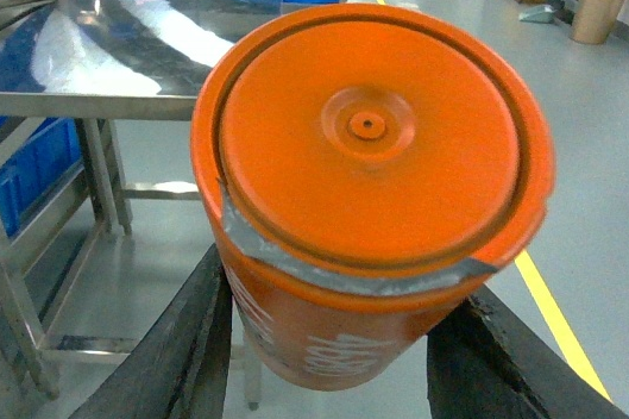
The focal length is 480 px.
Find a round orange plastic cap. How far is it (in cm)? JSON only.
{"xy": [368, 141], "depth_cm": 6.5}
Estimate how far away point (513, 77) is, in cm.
6.7
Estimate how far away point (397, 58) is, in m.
0.067
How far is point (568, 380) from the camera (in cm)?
6.1
